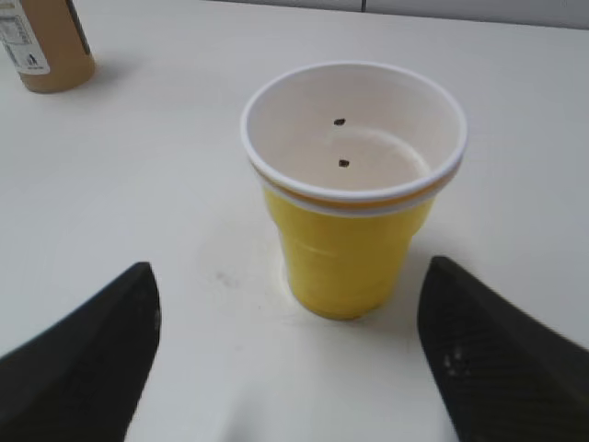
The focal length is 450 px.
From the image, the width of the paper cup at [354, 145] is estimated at 2.4 in.
